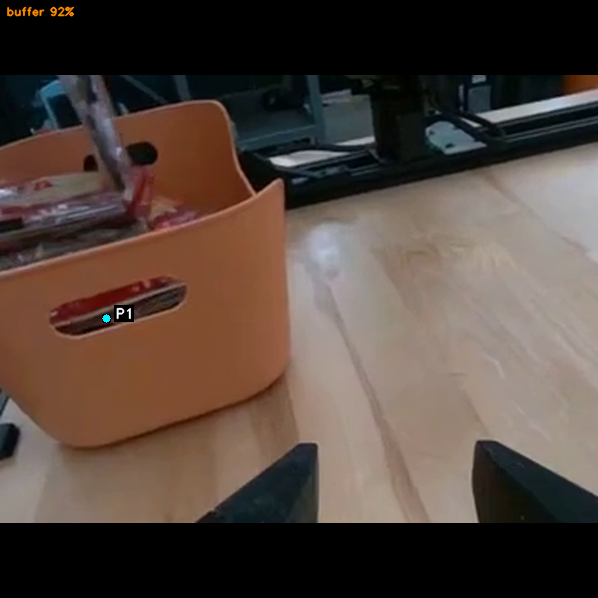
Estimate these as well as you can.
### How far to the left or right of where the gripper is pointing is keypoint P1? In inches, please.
Left by 4.8 in.

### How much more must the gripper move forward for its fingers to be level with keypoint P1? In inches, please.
6.0 in.

